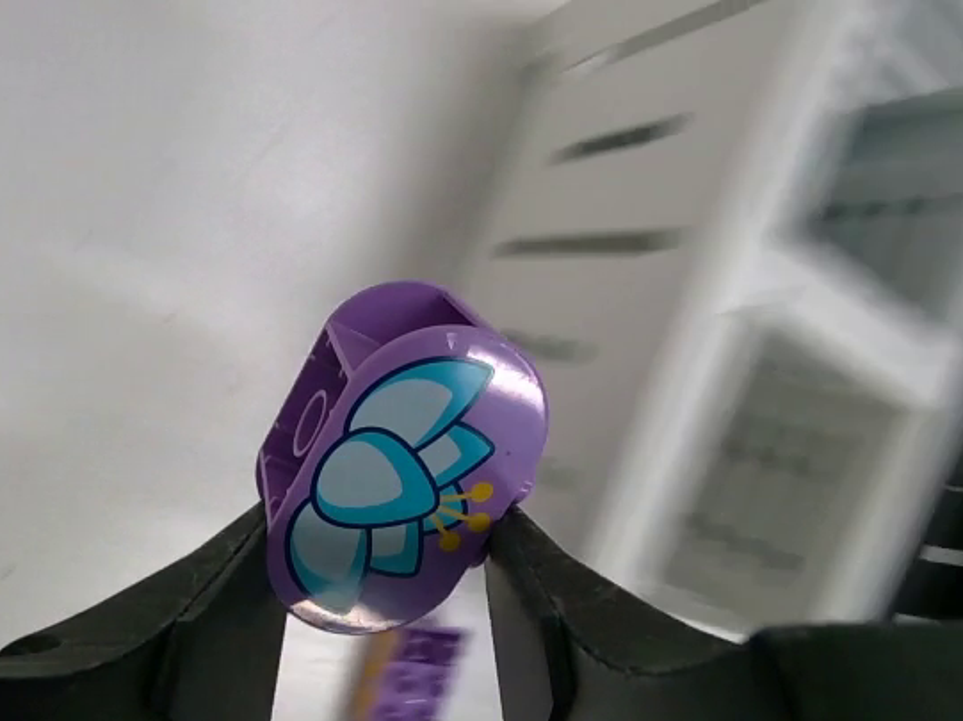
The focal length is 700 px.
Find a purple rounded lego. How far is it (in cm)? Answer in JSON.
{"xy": [404, 440], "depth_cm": 11.4}
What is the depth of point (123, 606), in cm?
8.9
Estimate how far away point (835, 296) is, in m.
0.16
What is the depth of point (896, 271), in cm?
20.6
